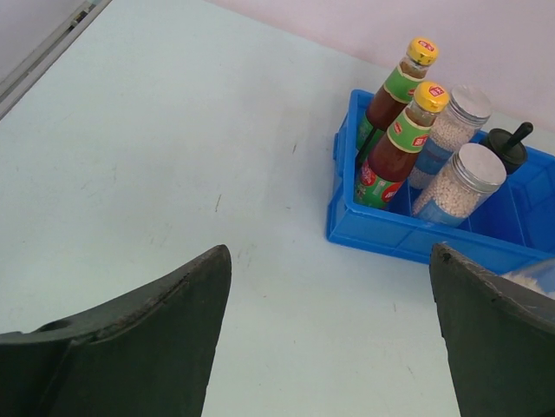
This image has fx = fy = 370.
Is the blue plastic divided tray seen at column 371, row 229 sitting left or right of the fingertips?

right

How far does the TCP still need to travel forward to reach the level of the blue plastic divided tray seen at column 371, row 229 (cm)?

17.2

